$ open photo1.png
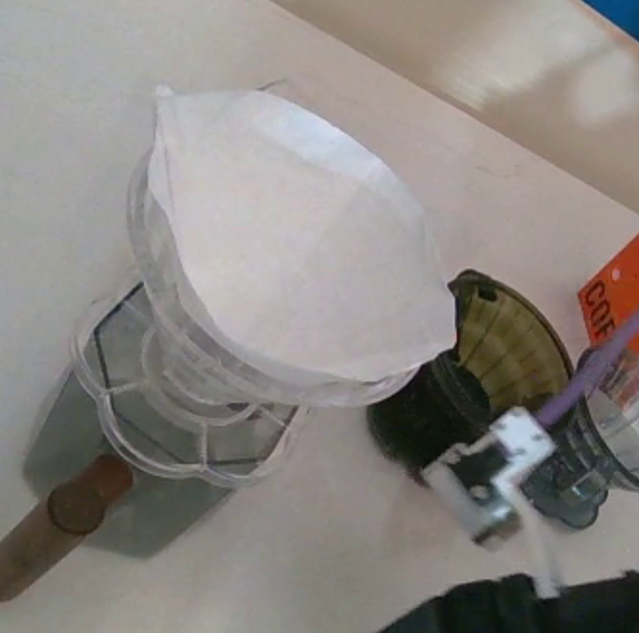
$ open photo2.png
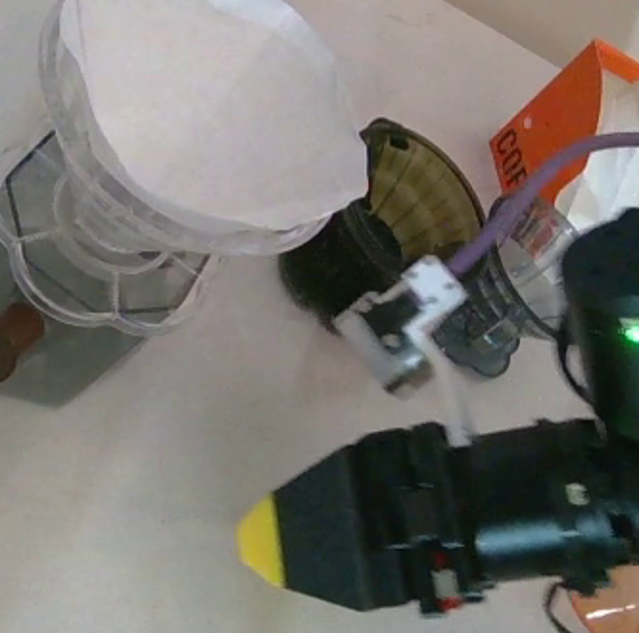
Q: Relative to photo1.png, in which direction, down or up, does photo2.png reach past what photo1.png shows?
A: Down.
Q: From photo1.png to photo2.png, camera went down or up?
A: Down.
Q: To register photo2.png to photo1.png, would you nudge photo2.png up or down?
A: Down.
